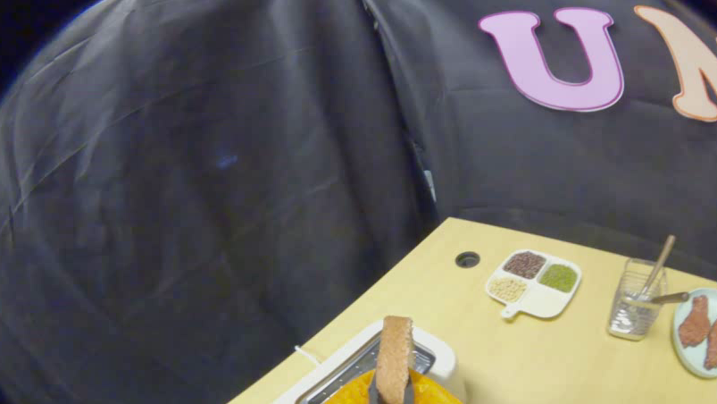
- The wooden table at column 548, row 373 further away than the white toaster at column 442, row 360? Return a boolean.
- true
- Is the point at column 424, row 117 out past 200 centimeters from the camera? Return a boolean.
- false
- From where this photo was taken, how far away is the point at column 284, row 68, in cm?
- Roughly 61.1 centimeters from the viewpoint.
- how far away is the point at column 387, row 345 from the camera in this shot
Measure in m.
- 0.123 meters, roughly.
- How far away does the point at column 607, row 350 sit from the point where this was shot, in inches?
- The depth is 10.0 inches.
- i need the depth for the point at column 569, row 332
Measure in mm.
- Its depth is about 319 millimeters.
